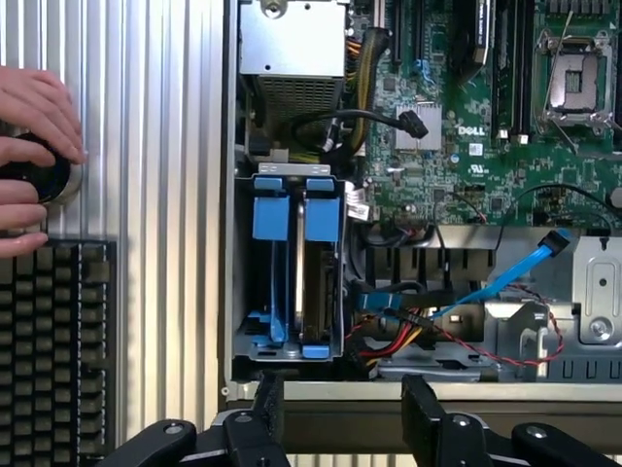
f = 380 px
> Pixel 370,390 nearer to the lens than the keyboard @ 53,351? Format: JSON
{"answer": true}
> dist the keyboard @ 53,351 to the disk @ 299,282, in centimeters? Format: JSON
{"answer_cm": 27.8}
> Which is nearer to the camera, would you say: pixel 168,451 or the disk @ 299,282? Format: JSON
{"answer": "pixel 168,451"}
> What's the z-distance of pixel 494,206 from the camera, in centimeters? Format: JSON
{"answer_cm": 38.0}
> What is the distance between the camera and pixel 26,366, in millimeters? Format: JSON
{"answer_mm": 360}
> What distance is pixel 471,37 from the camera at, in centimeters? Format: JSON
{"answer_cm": 31.1}
